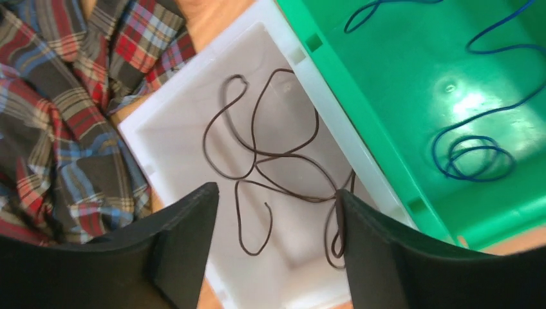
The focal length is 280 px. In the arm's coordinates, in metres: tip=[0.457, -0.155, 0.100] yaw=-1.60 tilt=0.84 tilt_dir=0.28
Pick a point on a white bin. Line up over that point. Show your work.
White bin: pixel (287, 278)
Spot straight below the gripper: (307, 174)
Error right in the image: about -0.013 m
Error up in the image: about -0.083 m
Image right, in the arm's axes = (cos(yaw), sin(yaw)) = (cos(-1.60), sin(-1.60)) = (-0.029, -1.000)
Image up, in the arm's axes = (-sin(yaw), cos(yaw)) = (1.000, -0.029)
Move = error right * image right + error up * image up = -0.013 * (-0.029, -1.000) + (-0.083) * (1.000, -0.029) = (-0.083, 0.015) m
Target = tip + move = (0.457, -0.155) + (-0.083, 0.015) = (0.374, -0.140) m
Distance to move = sqrt((-0.083)^2 + 0.015^2) = 0.084 m
Already lined up (within 0.02 m)? 0.084 >= 0.02, so no
